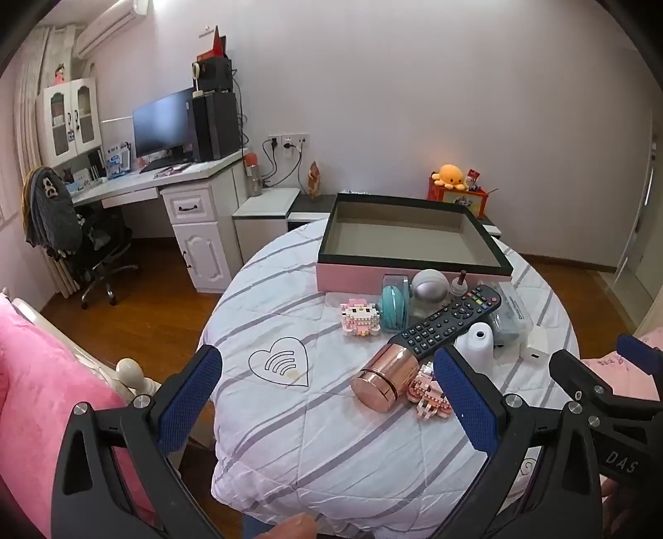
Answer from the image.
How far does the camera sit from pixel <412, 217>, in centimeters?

51.1cm

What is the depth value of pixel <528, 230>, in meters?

1.492m

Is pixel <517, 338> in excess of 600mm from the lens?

no

